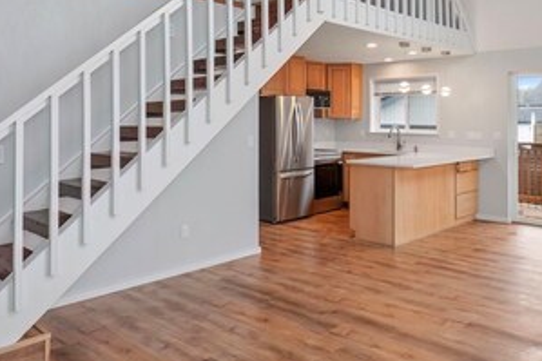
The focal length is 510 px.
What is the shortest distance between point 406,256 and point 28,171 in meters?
3.39

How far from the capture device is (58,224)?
2985 millimetres

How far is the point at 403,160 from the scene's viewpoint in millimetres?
5696

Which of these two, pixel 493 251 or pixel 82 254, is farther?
pixel 493 251

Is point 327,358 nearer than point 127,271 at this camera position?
Yes

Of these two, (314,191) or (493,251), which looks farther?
(314,191)

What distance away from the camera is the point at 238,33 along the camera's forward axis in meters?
4.62

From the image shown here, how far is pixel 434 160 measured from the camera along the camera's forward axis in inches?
227

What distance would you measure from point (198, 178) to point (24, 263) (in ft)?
6.36

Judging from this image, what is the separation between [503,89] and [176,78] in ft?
14.5

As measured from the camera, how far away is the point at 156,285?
4288 millimetres

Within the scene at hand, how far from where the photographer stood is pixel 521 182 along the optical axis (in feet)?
24.6

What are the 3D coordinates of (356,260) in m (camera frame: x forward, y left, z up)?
(4.92, -0.81, -0.72)

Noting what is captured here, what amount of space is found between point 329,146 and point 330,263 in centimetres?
366

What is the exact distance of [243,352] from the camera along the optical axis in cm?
309

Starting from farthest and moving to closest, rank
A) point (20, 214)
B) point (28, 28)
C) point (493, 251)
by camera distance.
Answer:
point (493, 251) > point (28, 28) > point (20, 214)

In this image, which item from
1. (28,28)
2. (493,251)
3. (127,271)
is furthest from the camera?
(493,251)

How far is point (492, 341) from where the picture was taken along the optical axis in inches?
124

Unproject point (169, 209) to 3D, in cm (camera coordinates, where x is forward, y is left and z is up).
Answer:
(445, 84, -22)

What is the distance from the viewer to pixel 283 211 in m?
6.61

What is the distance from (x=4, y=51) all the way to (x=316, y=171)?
4.51 m

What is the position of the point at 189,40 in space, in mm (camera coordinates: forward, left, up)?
(3230, 519, 904)

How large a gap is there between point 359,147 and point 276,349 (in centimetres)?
515
